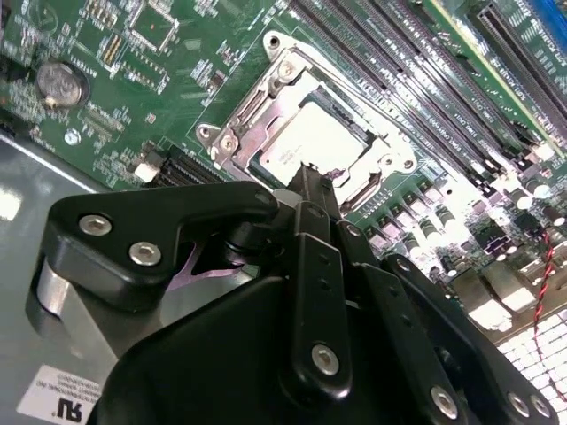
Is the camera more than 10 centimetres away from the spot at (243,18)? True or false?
True.
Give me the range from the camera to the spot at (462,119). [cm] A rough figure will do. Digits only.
18
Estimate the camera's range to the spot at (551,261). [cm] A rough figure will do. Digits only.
21
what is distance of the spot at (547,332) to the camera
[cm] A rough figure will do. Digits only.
20
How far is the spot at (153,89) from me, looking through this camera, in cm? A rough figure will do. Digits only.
17
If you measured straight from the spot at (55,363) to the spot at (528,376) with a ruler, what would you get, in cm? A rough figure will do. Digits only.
23
